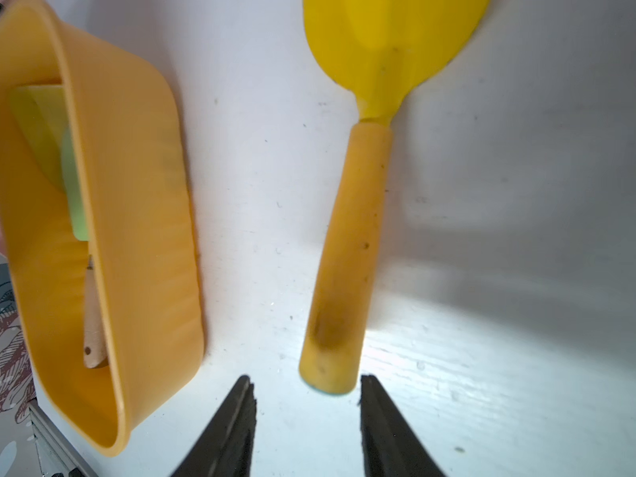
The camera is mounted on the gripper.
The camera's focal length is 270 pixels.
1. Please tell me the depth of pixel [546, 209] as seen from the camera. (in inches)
about 3.8 in
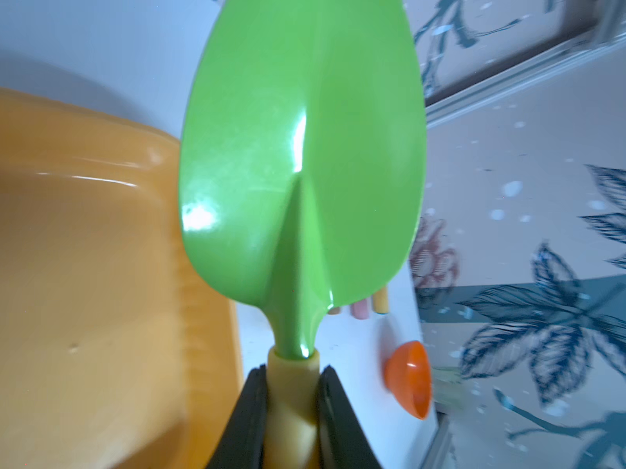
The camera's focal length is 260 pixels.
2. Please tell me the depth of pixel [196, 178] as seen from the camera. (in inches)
about 2.7 in
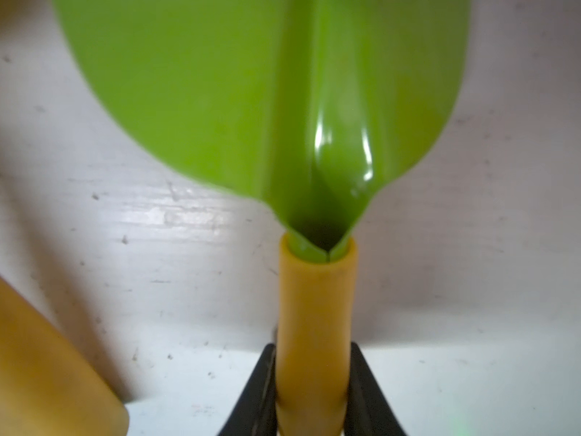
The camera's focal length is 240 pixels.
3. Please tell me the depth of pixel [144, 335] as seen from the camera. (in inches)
about 3.7 in
